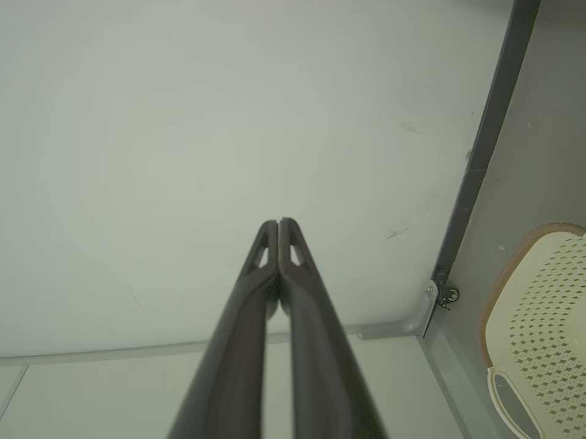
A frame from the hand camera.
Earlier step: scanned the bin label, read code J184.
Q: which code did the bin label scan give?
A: The bin label scan gave J184.
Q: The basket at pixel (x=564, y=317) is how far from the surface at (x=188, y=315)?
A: 78.3 cm
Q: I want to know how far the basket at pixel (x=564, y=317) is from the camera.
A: 50.1 cm
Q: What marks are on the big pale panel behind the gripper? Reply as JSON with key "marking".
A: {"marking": "faint scuffs and scratches"}
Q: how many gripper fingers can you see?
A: There are two gripper fingers.
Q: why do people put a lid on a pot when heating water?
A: It keeps heat and steam in, so the water boils faster.
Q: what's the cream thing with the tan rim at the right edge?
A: It looks like a plastic basket.
